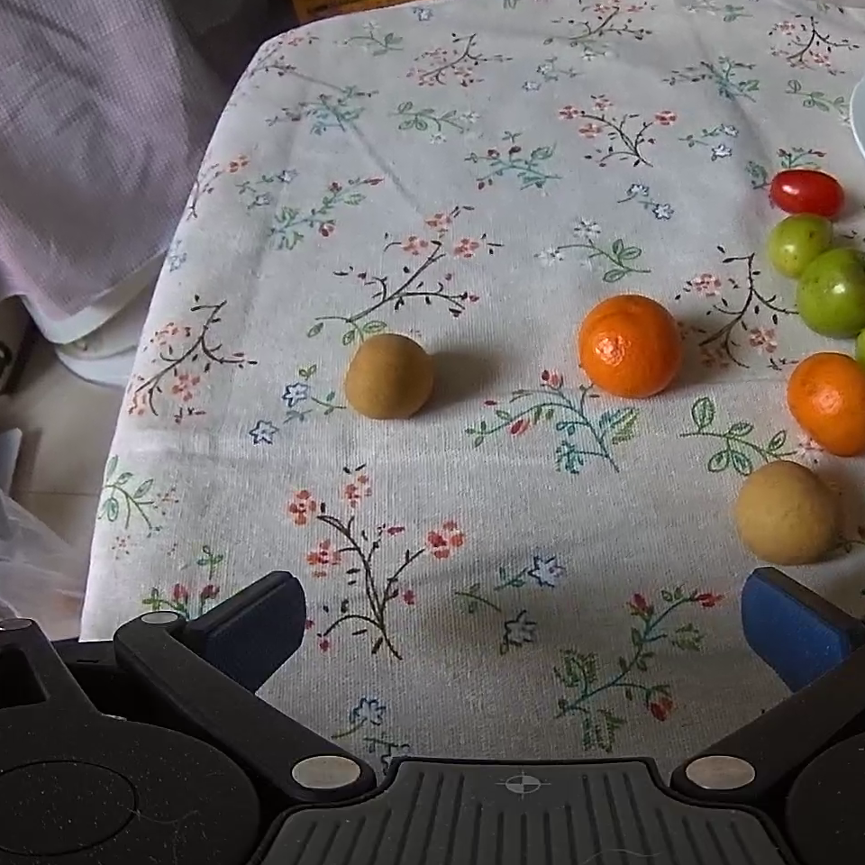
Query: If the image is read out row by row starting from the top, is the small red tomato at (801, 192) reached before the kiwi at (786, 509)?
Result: yes
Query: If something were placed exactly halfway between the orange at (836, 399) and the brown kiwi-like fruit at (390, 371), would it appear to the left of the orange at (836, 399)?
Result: yes
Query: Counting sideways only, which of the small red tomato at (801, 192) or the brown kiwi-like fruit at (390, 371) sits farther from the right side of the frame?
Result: the brown kiwi-like fruit
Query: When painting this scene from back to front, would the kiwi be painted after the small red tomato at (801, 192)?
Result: yes
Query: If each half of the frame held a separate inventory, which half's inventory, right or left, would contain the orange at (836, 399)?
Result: right
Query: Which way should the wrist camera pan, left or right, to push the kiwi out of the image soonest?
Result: left
